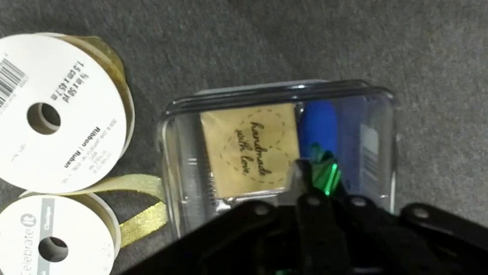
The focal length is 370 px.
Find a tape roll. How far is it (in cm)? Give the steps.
Pixel: (37, 71)
Opposite edges: (44, 34), (47, 192)
Size in pixels = sqrt((47 - 44)^2 + (192 - 34)^2) = 158 px
Actual size: about 10.0 cm
Distance = focal length * actual size / size in pixels = 370 * 10.0 / 158 = 23.4 cm
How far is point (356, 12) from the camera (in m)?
0.237
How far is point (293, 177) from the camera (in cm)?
17.0
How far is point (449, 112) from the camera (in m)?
0.261
